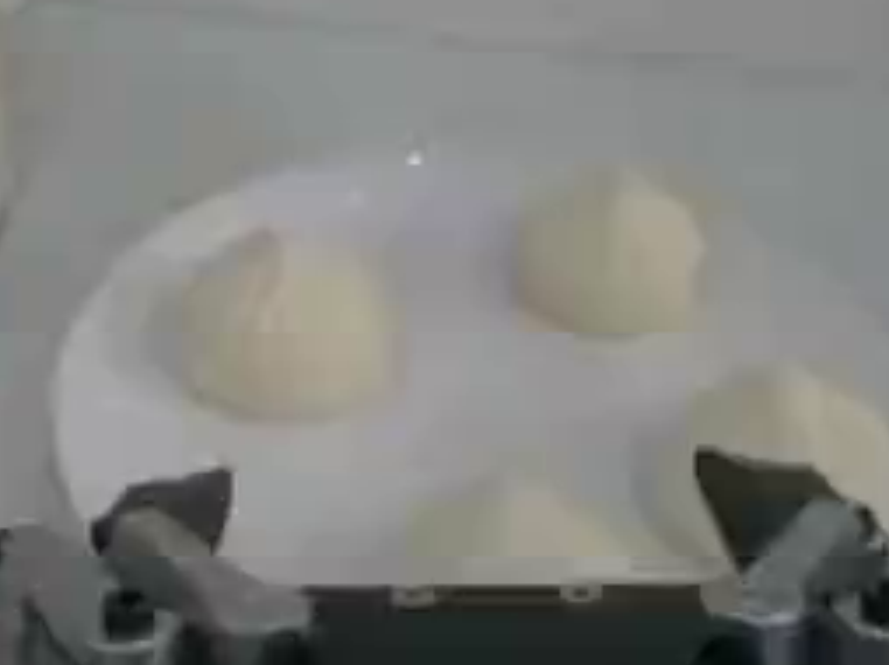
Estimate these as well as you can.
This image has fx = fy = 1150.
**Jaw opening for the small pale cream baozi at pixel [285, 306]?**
roughly 8.1 centimetres

